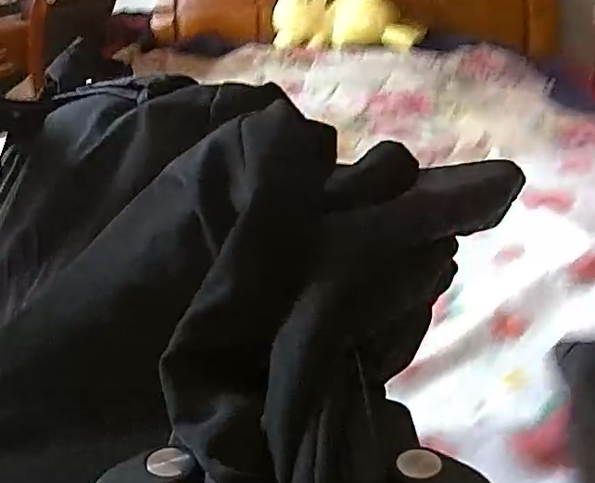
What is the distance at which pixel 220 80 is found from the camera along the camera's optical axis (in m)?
1.513

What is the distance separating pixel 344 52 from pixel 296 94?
29.5 cm

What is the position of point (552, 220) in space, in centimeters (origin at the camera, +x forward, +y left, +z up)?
(57.2, -27.5, 2.1)

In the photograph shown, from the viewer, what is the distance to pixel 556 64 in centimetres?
158.7

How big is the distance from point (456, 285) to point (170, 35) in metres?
1.684

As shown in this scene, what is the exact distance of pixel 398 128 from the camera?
1080 mm

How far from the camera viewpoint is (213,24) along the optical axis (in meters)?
1.879

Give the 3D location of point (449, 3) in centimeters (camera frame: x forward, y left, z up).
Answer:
(170.1, -50.0, 77.2)

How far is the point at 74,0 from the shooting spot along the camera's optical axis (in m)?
1.408

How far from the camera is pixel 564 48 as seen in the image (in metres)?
1.751

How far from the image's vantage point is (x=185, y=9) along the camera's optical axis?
1891 millimetres

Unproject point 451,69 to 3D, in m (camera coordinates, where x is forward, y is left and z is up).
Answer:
(1.462, -0.420, 0.462)

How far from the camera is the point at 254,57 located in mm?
1608

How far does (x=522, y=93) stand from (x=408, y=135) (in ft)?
1.469

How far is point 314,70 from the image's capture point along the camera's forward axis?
150.2 centimetres

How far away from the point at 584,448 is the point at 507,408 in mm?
109
